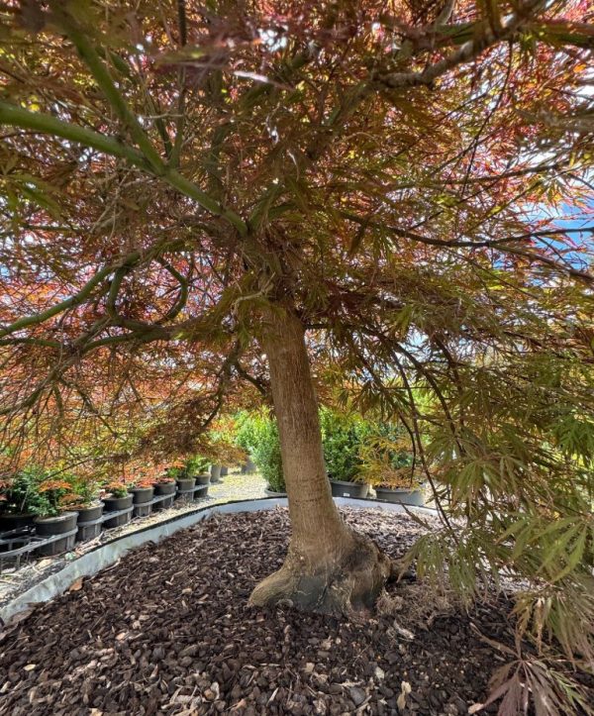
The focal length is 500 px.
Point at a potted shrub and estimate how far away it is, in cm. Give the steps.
Pixel: (344, 453)
Edges: (337, 411), (350, 496)
Span in the image = sqrt((350 - 337)^2 + (496 - 411)^2) = 86 px
Physical span: about 82.2 cm
Depth = focal length * physical span / span in the image = 500 * 82.2 / 86 = 477.9 cm
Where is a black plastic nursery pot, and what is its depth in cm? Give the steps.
Pixel: (401, 495)
Edges: (375, 492), (424, 499)
Span in the image = sqrt((424 - 375)^2 + (499 - 492)^2) = 49 px
Physical span: about 44.3 cm
Depth = focal length * physical span / span in the image = 500 * 44.3 / 49 = 452.0 cm
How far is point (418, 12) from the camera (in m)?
1.568
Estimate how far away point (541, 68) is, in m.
1.841
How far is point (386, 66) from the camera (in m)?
1.429
